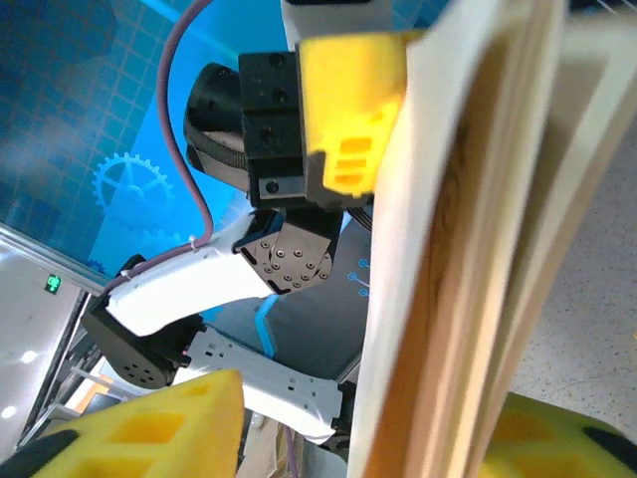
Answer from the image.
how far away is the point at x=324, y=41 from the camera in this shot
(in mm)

104

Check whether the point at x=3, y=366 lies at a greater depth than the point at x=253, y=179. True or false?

True.

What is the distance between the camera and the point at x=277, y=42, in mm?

583

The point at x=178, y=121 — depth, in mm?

644

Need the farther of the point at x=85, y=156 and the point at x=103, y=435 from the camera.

point at x=85, y=156

